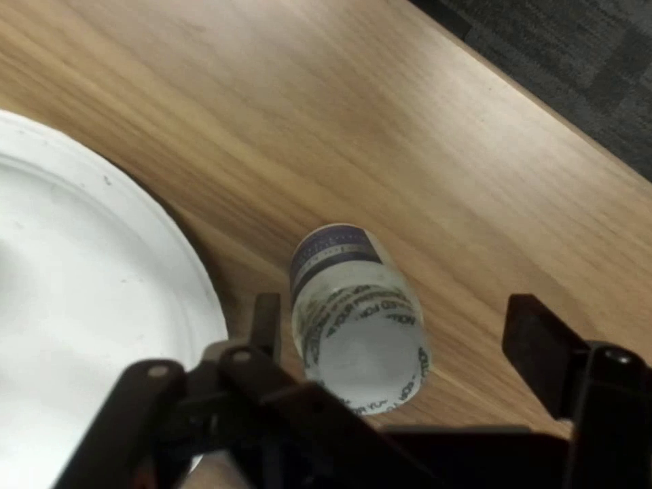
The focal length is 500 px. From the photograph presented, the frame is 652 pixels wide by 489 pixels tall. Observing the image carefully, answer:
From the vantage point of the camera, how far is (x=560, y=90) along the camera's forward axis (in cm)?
134.3

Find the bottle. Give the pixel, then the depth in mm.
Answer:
[366,340], 152 mm

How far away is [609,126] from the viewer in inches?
54.51

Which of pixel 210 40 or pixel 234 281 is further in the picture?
pixel 234 281

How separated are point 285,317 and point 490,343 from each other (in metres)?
0.103

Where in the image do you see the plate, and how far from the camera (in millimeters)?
(138, 293), 227 millimeters

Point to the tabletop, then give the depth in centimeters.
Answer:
[478, 203], 23.0 centimeters

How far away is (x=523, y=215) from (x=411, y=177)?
0.056 meters

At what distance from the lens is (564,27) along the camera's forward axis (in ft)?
4.245

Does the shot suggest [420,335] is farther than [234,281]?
No

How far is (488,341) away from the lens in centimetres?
25.2

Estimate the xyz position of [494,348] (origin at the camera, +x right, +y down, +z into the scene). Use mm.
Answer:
(84, 52, 253)

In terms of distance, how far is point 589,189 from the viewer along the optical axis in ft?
0.763

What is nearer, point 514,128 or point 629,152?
point 514,128

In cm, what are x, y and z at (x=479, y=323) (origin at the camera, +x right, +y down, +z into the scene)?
(7.5, 3.9, 24.9)

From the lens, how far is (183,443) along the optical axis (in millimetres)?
111

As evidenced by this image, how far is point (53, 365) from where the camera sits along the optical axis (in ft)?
0.774

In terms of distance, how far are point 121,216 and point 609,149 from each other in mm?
1502

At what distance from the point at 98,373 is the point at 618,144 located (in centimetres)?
151.3

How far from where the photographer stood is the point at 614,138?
54.97 inches
